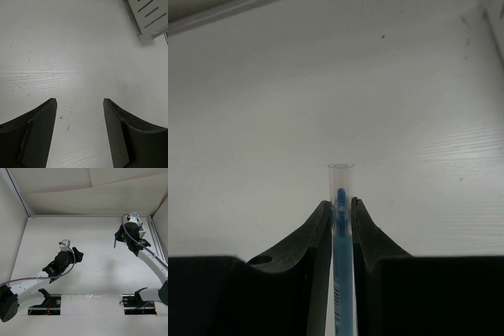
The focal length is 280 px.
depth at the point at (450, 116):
333 millimeters
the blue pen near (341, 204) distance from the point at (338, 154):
235 millimeters
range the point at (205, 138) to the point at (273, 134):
137 millimeters
